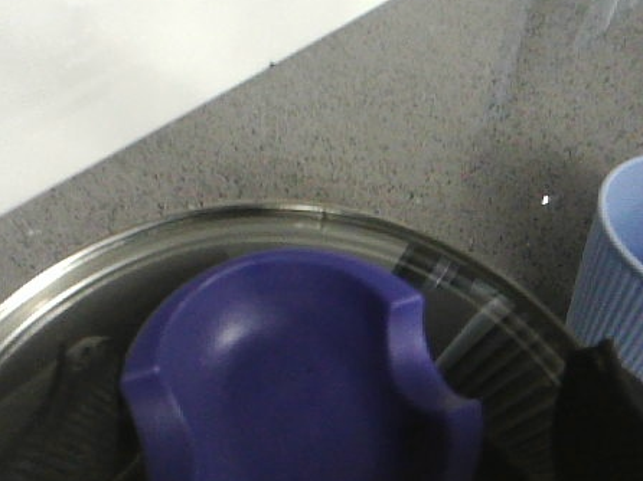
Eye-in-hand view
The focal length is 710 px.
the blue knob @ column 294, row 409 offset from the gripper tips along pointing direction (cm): 1.0
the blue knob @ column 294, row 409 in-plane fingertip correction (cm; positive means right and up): [-0.9, -1.1]
